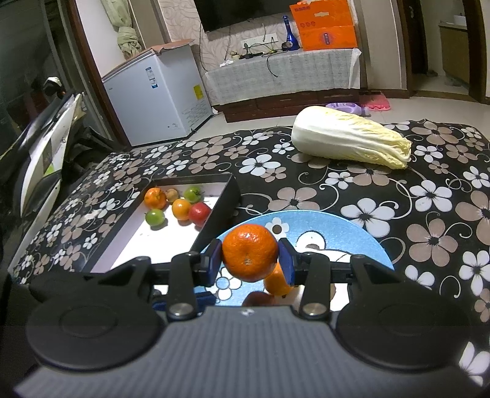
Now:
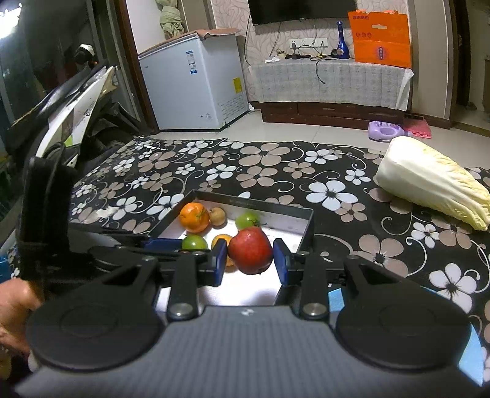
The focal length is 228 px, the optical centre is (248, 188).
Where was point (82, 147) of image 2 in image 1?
[63, 172]
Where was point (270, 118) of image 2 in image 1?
[233, 118]
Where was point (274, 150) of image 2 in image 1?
[218, 141]
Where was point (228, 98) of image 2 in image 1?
[191, 106]
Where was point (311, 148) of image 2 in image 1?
[249, 134]
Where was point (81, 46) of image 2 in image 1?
[49, 79]
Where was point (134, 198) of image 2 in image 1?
[113, 199]
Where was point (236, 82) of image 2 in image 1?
[196, 90]
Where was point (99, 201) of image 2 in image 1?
[86, 209]
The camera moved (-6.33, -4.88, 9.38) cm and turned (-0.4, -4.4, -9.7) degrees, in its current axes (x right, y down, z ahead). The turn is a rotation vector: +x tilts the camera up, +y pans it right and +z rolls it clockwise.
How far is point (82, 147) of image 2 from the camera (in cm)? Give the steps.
Match in image 1: (63, 172)
Lens distortion: too large to triangulate
Depth ≈ 98.1 cm
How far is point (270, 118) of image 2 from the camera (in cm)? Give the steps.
Match in image 1: (233, 118)
Lens distortion: small
Corrected for the turn = (233, 118) rotated by (0.4, 4.4, 9.7) degrees = (263, 116)
Disparity in x = 263 − 270 = -7 px, too small to triangulate
Depth ≈ 186.0 cm
